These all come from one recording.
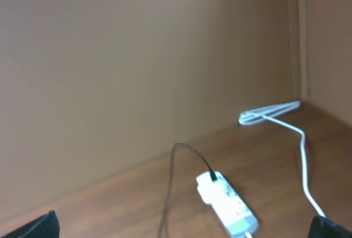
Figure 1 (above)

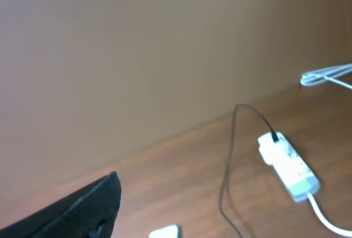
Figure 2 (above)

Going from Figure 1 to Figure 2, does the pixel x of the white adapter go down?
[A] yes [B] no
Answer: B
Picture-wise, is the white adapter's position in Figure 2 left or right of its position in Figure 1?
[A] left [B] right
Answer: B
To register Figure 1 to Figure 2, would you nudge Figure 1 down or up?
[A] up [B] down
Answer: A
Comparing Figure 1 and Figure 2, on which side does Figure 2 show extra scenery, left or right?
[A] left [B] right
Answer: A
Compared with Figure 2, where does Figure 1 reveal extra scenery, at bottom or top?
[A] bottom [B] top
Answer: B
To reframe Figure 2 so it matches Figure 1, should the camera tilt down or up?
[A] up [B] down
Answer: A
